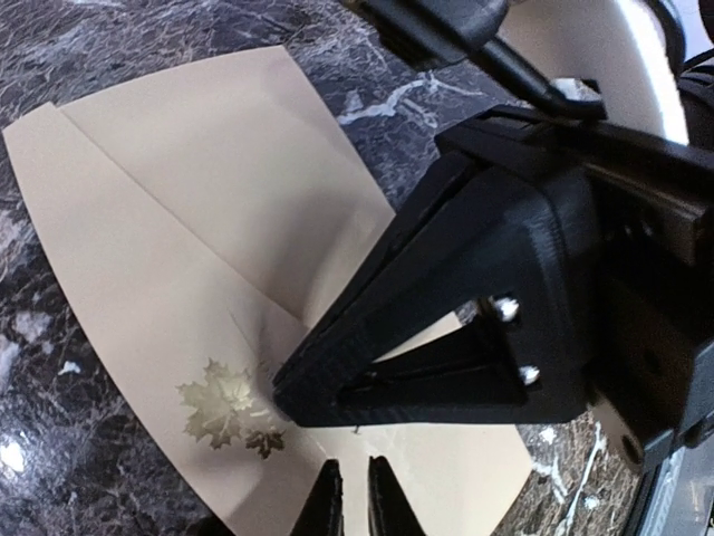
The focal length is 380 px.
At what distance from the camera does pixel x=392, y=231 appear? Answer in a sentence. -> That's 3.6 inches.
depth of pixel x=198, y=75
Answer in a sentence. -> Pixel x=198, y=75 sits about 4.6 inches away.
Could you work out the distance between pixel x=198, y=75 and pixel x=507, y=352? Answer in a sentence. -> They're about 5.2 inches apart.
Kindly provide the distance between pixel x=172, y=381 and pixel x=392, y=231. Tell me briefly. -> Roughly 2.8 inches.
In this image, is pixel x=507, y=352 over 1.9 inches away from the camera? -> Yes
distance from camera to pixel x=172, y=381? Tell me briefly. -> About 3.7 inches from the camera.
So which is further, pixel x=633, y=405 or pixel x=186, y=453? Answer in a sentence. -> That's pixel x=186, y=453.
